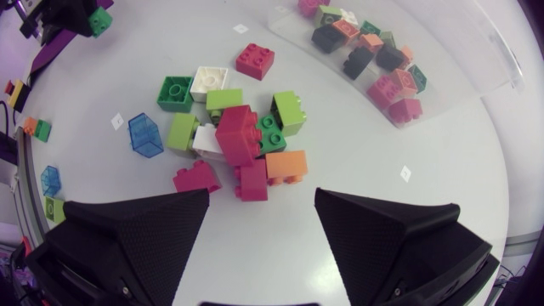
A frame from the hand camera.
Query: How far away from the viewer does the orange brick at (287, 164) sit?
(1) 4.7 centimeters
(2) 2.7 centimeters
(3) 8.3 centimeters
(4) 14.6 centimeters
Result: 4
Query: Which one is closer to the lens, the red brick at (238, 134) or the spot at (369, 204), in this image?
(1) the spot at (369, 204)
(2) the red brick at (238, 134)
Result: 1
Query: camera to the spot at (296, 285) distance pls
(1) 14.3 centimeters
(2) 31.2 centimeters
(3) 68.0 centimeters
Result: 1
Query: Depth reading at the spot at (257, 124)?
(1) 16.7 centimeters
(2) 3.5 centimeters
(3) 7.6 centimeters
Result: 1
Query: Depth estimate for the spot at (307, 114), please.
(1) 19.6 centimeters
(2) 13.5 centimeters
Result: 1
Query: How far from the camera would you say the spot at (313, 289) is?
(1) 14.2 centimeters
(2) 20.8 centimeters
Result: 1
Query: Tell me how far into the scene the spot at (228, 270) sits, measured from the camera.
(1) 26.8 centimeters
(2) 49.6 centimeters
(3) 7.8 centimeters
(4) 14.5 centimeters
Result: 4
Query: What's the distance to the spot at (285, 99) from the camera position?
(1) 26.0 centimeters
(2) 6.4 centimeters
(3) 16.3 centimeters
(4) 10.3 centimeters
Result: 3
